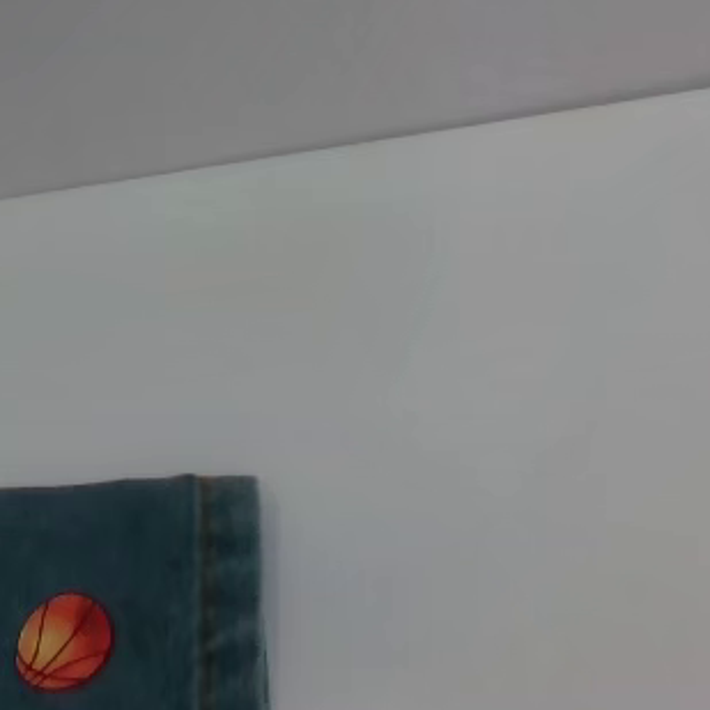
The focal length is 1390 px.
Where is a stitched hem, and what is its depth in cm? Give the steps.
Position in the image: (235, 548)
Edges: (198, 622), (260, 622)
Size in the image = 260 − 198 = 62 px
True size ≈ 1.7 cm
Distance from the camera = focal length × true size / size in the image = 1390 × 1.7 / 62 = 38.1 cm
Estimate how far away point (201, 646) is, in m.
0.371
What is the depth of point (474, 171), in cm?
48.2
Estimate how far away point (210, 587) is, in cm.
38.4
